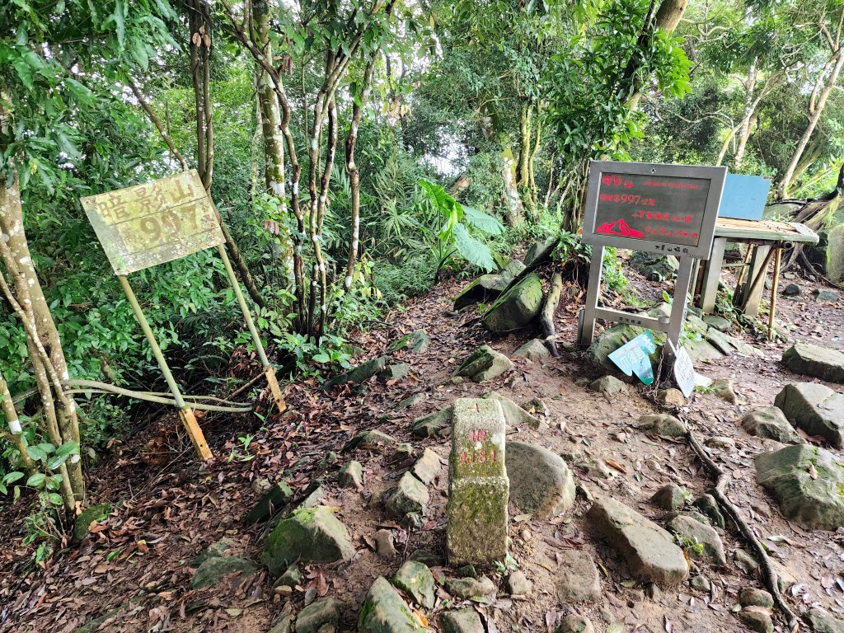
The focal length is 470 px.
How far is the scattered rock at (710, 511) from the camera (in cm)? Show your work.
Edges: (696, 497), (725, 526)
Actual span: about 21.9 cm
Apparent span = sqrt((725 - 696)^2 + (526 - 497)^2) = 41 px
Depth = focal length * actual span / apparent span = 470 * 21.9 / 41 = 251.0 cm
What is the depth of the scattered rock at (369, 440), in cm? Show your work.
Edges: (343, 448), (396, 441)
Actual span: about 37.7 cm
Apparent span = sqrt((396 - 343)^2 + (448 - 441)^2) = 53 px
Depth = focal length * actual span / apparent span = 470 * 37.7 / 53 = 334.3 cm
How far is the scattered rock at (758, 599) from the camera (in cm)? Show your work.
Edges: (738, 596), (773, 599)
Actual span: about 15.0 cm
Apparent span = sqrt((773 - 738)^2 + (599 - 596)^2) = 35 px
Depth = focal length * actual span / apparent span = 470 * 15.0 / 35 = 201.4 cm
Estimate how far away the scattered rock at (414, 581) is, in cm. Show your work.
Edges: (394, 574), (433, 606)
Actual span: about 21.4 cm
Apparent span = sqrt((433 - 394)^2 + (606 - 574)^2) = 50 px
Depth = focal length * actual span / apparent span = 470 * 21.4 / 50 = 201.2 cm
